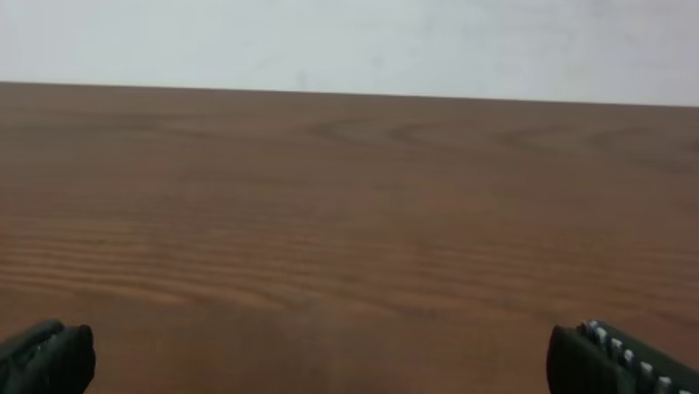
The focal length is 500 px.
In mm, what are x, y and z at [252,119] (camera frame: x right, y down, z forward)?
(-109, -86, 552)

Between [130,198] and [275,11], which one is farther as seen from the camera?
[275,11]

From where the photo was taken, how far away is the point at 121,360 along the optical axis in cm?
28.9

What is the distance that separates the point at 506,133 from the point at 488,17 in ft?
0.450

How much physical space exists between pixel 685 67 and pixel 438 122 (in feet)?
1.009

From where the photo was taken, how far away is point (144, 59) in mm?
598

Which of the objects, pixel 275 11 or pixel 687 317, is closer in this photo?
pixel 687 317

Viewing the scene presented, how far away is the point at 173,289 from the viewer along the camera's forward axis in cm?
33.8

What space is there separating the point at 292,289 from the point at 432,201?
0.155 m

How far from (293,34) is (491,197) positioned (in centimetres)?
30.0

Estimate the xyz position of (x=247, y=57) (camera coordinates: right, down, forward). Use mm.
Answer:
(-124, -169, 596)

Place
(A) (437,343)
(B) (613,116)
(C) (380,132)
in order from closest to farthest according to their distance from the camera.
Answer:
1. (A) (437,343)
2. (C) (380,132)
3. (B) (613,116)

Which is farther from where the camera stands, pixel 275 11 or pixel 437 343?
pixel 275 11

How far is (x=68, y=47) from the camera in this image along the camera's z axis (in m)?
0.587

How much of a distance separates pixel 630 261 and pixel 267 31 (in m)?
0.434

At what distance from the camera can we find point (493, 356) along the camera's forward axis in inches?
12.07

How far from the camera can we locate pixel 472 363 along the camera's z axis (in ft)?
0.990

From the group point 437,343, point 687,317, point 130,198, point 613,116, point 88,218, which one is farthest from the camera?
point 613,116

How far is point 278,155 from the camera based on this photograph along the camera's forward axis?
49.0 cm

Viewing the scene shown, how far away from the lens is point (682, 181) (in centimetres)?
47.9

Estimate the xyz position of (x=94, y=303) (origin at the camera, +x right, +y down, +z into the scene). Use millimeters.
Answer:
(-168, 70, 324)

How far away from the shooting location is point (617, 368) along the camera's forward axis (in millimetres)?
83

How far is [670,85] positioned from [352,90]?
15.08 inches
